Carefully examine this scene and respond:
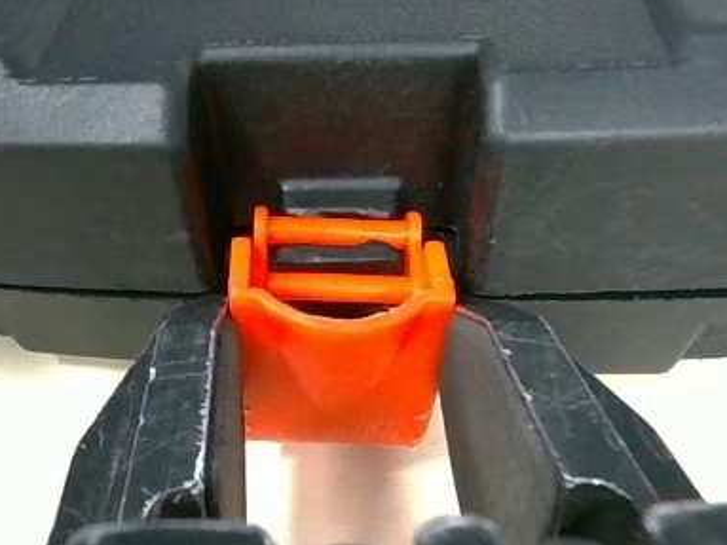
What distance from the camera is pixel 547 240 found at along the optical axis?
0.317ft

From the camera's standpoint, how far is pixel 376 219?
100 millimetres

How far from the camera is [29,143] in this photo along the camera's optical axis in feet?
0.282

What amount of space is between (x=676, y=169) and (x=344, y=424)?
0.054m

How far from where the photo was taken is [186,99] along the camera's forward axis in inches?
3.40

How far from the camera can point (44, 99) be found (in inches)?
3.42

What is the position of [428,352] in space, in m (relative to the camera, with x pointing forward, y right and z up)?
(0.099, 0.008, -0.010)

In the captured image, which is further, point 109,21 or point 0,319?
point 0,319

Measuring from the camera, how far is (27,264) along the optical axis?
101 mm

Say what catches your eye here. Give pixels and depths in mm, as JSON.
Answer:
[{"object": "small orange latch", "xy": [340, 331], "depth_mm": 92}]

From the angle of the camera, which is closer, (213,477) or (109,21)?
(213,477)

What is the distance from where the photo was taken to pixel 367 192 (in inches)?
3.92

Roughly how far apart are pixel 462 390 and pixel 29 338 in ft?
0.238

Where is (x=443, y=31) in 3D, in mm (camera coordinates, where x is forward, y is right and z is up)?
(90, 9, 28)

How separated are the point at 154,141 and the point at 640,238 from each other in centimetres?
6.1

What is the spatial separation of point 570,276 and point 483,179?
2.2 centimetres

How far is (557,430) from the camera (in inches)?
2.69

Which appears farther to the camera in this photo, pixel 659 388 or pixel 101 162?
pixel 659 388
